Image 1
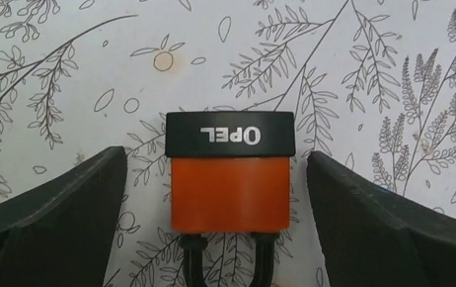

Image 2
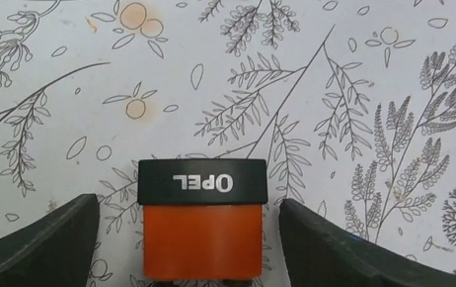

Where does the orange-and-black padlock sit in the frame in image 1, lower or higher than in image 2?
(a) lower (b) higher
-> b
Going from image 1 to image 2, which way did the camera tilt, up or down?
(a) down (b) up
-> b
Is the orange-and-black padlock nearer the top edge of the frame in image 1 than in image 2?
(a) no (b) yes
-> b
